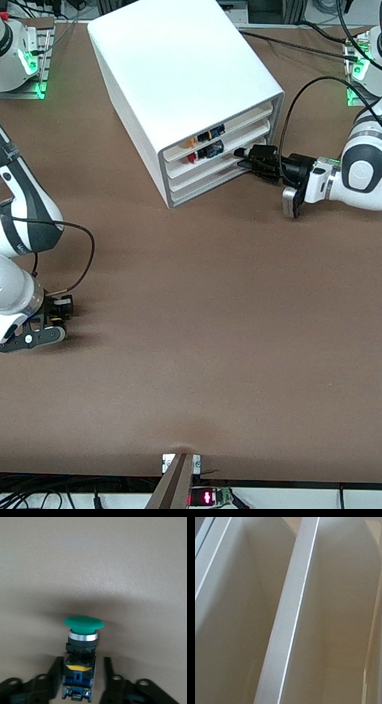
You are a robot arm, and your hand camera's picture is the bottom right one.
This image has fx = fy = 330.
**how far away is the surface at column 313, row 537 from the camera in this shot**
It's roughly 21.2 centimetres from the lens.

**Farther one, the surface at column 294, row 653 or the surface at column 338, row 519?**
The surface at column 338, row 519 is the more distant one.

**If you measured from the camera, how much farther would the surface at column 326, row 599 be than the surface at column 203, row 525?**
Roughly 6.1 centimetres farther from the camera.

**does the camera sit more than 23 centimetres from the surface at column 367, row 609**
yes

**I need to know: is the surface at column 362, row 602 over 12 centimetres from the camera?**
yes

